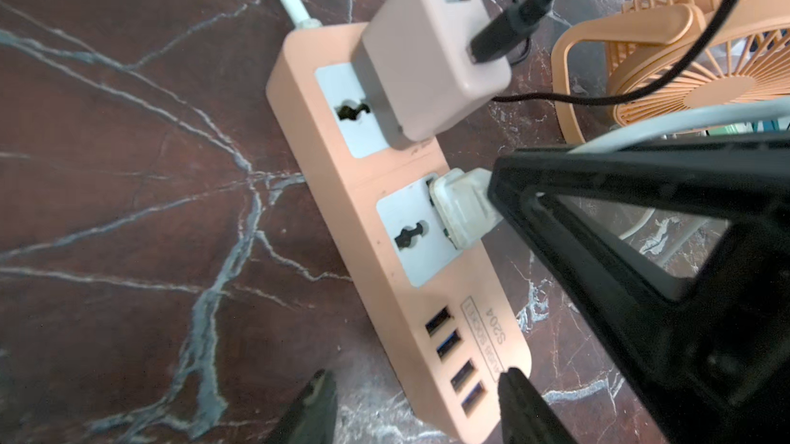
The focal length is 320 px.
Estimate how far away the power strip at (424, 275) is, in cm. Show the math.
Real size ≈ 15.7 cm
Opposite edges: (310, 29), (494, 426)
Apparent size = √((494 - 310)² + (426 - 29)²) = 438 px
Distance = focal length × real size / apparent size = 320 × 15.7 / 438 = 11.5 cm
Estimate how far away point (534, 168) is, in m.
0.092
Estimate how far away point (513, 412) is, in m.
0.083
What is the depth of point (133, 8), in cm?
11.5
